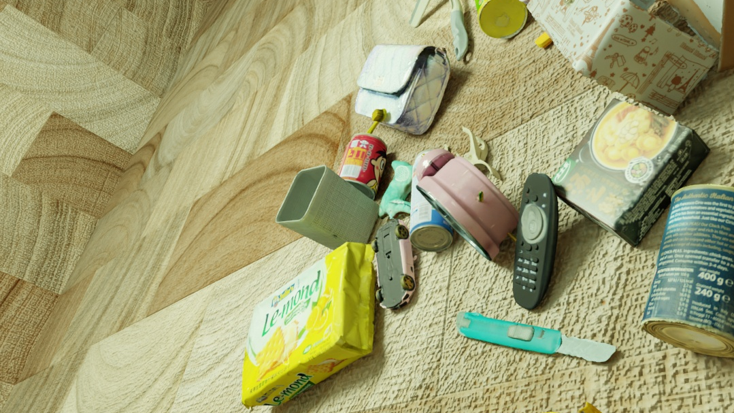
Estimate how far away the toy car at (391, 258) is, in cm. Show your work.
Edge pixels: (391, 219), (398, 308)
Real span ≈ 11.5 cm
Apparent span = √((398 − 391)² + (308 − 219)²) = 89 px
Focal length ≈ 620 px
Distance = focal length × real span ÷ apparent span = 620 × 11.5 ÷ 89 = 80.1 cm
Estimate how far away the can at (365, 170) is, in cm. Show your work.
Edge pixels: (374, 136), (358, 189)
Real span ≈ 8.6 cm
Apparent span = √((374 − 358)² + (189 − 136)²) = 55 px
Distance = focal length × real span ÷ apparent span = 620 × 8.6 ÷ 55 = 96.9 cm
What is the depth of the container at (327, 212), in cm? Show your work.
Edge pixels: (288, 190), (373, 230)
Real span ≈ 13.8 cm
Apparent span = √((373 − 288)² + (230 − 190)²) = 94 px
Distance = focal length × real span ÷ apparent span = 620 × 13.8 ÷ 94 = 91.0 cm
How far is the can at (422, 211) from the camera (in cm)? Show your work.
Edge pixels: (416, 156), (442, 250)
Real span ≈ 12.7 cm
Apparent span = √((442 − 416)² + (250 − 156)²) = 98 px
Distance = focal length × real span ÷ apparent span = 620 × 12.7 ÷ 98 = 80.3 cm
